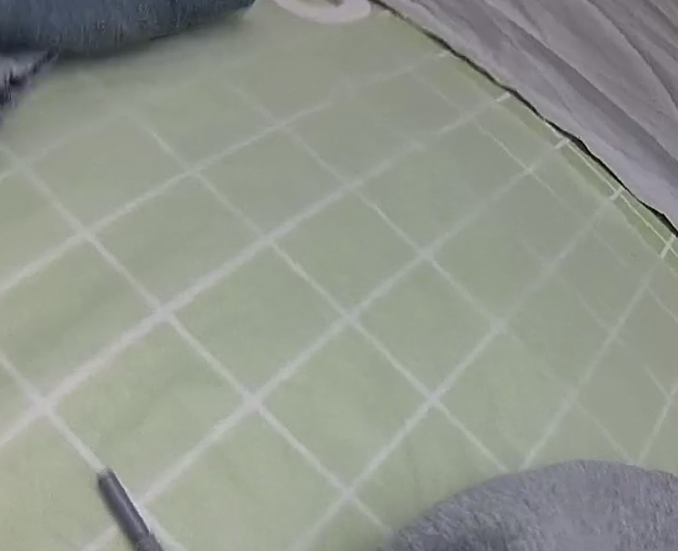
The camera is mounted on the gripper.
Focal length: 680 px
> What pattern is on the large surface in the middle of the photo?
It has a grid of pale lines crossing to form squares.
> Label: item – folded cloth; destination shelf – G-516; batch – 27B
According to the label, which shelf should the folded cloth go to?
Shelf G-516
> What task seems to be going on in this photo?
It looks like fabric items are being handled or tidied, though the exact task isn't clear.
> Please tell me whether the spot at (524, 337) or the spot located at (151, 549) is farther from the camera.
spot at (524, 337)
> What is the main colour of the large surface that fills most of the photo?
Green
